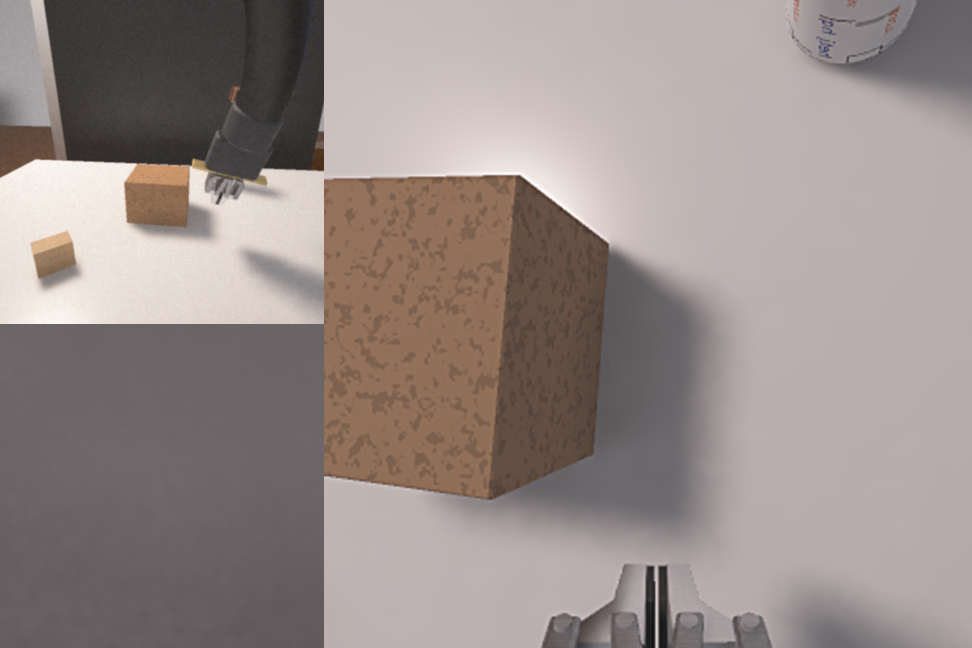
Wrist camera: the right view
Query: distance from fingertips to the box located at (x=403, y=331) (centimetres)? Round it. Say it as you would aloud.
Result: Eleven centimetres.
